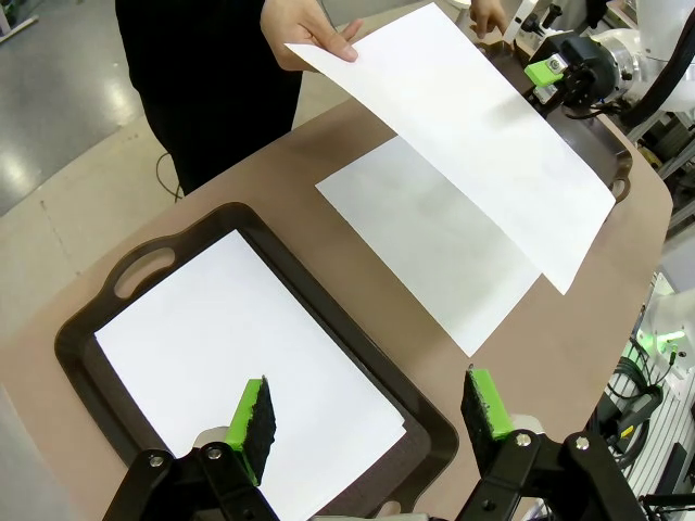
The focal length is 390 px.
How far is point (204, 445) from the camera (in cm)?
9.6
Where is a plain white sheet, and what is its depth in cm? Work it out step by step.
Pixel: (459, 265)
Edge pixels: (362, 156), (505, 315)
Span in the image = √((505 − 362)² + (315 − 156)²) = 214 px
True span ≈ 29.5 cm
Depth = focal length × true span / span in the image = 390 × 29.5 / 214 = 53.8 cm
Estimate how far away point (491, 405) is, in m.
0.113
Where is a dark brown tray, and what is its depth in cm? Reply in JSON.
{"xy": [416, 460], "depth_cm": 40.5}
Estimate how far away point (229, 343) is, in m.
0.408
